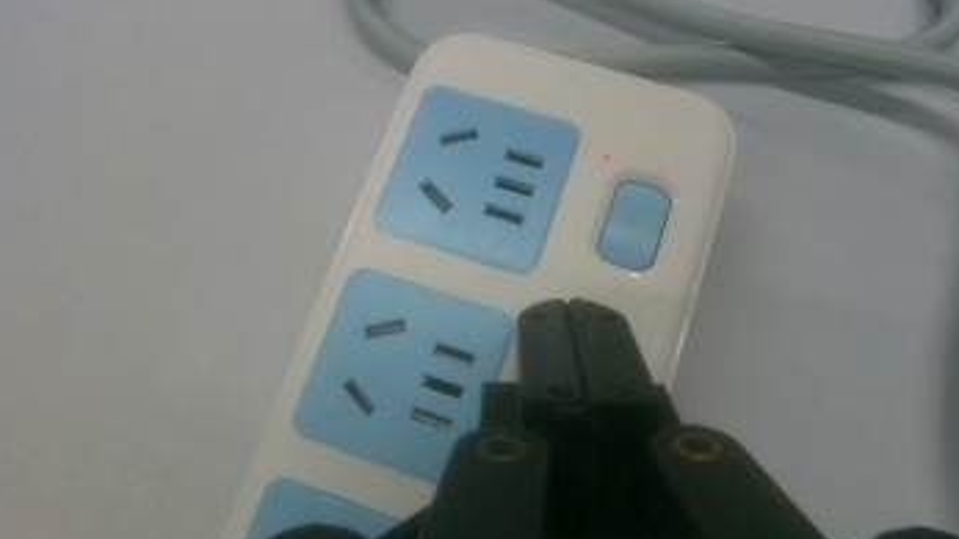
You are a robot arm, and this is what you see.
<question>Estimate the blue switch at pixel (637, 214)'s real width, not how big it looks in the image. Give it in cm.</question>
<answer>1.1 cm</answer>
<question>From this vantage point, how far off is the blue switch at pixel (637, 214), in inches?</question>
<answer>4.7 in</answer>
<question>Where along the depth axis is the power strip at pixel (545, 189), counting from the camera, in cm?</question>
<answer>11.9 cm</answer>
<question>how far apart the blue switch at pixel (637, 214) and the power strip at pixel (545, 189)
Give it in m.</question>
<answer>0.019 m</answer>
